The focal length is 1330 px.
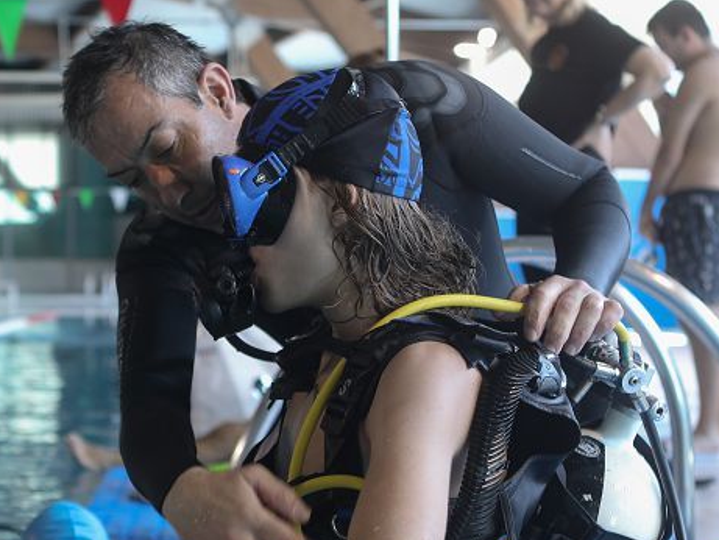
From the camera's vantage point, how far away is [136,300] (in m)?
2.02

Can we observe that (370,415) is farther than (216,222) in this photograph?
No

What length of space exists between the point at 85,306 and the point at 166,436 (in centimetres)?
2100

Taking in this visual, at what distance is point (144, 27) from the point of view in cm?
185

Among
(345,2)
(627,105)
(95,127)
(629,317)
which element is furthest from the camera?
(345,2)

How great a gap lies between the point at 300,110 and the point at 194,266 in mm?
571

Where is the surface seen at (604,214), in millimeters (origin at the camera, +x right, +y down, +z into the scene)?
(366, -82, 2076)

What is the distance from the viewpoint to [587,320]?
58.5 inches

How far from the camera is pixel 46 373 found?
10063 millimetres

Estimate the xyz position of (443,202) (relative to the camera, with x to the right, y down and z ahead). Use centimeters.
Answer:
(12, -10, 201)

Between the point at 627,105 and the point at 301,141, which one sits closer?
the point at 301,141

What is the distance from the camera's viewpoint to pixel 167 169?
1.80 metres

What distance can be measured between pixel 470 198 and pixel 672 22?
3484 mm

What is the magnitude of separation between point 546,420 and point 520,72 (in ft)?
56.7

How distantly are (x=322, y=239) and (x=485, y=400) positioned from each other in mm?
250

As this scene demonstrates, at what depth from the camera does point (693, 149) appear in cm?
522

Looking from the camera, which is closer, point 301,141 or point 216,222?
point 301,141

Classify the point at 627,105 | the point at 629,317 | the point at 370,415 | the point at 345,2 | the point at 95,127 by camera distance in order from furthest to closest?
the point at 345,2 > the point at 627,105 > the point at 629,317 > the point at 95,127 > the point at 370,415

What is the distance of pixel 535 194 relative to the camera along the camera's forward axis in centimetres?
211

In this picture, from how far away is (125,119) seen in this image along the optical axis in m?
1.77

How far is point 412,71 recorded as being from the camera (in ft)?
6.77

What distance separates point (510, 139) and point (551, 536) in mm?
751

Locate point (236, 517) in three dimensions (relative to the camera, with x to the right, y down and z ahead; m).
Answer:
(-0.12, 0.25, 1.32)
